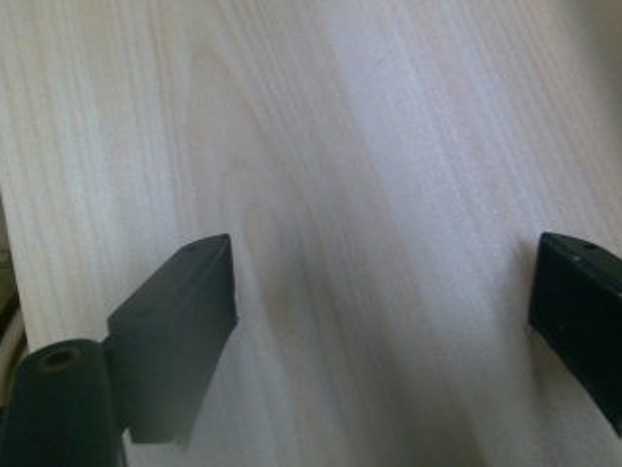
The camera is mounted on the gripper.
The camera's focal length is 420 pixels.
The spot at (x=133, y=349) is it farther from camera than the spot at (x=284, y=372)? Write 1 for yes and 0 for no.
0
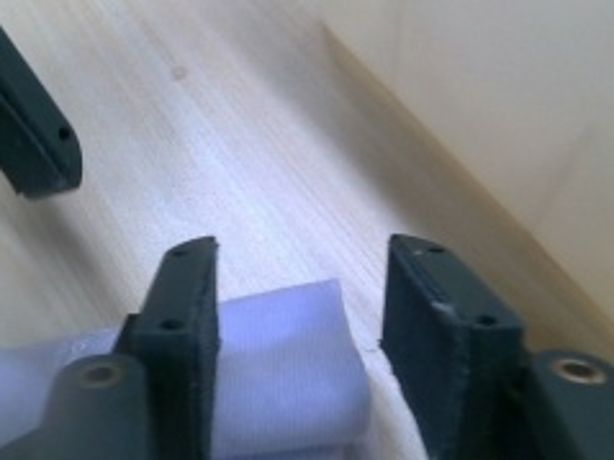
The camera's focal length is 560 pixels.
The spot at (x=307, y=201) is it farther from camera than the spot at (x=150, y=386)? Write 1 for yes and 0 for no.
1
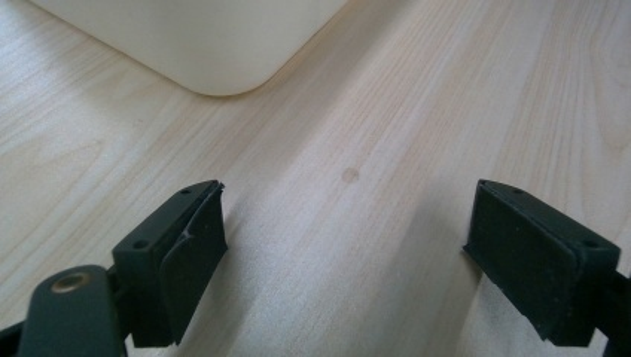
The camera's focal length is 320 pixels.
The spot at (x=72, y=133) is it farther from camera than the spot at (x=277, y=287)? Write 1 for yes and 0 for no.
1
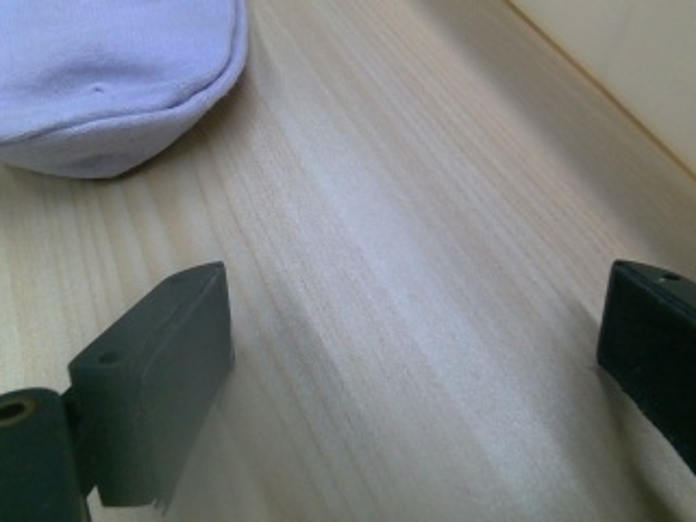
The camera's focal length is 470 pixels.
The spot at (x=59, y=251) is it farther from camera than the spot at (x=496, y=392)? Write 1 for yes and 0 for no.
1
